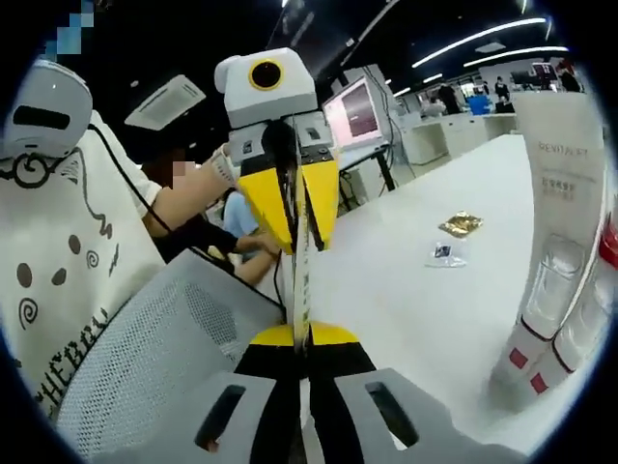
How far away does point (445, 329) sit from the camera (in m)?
0.149

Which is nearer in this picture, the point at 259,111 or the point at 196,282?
the point at 259,111

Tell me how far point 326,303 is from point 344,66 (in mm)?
5008

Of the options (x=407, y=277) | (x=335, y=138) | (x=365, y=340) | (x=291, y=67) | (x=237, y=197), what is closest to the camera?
(x=291, y=67)

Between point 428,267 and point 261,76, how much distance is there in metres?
0.285

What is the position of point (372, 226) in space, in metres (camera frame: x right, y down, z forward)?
(0.142, -0.014, 0.423)

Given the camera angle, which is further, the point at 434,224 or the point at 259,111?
the point at 434,224

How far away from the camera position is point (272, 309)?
0.955ft

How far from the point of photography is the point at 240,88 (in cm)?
12.9

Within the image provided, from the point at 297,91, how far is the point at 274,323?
0.935 ft

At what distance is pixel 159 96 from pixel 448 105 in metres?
4.853

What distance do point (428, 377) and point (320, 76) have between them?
2.625 ft

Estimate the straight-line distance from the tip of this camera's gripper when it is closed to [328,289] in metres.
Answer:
0.182

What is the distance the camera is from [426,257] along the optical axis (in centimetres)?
25.5

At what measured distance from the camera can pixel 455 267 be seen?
0.208 m

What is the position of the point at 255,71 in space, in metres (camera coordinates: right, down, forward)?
(-0.039, -0.126, 0.119)

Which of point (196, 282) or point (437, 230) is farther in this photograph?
point (437, 230)

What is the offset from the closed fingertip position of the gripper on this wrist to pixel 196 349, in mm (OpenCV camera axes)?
(-124, 65, 36)

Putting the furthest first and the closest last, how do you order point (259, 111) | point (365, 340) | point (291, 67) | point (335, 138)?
point (335, 138)
point (365, 340)
point (259, 111)
point (291, 67)

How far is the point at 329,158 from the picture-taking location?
111mm

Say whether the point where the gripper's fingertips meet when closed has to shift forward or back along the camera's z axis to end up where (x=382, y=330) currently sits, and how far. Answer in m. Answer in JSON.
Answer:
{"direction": "forward", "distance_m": 0.064}

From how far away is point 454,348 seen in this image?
125mm

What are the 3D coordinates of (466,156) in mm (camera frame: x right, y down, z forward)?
(585, -279, 533)

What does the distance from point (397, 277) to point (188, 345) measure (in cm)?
26.6

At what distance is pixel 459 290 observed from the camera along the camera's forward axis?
17.5 centimetres

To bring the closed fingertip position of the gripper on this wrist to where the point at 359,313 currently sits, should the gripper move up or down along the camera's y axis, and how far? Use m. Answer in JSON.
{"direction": "down", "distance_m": 0.043}

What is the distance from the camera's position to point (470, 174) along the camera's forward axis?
401mm
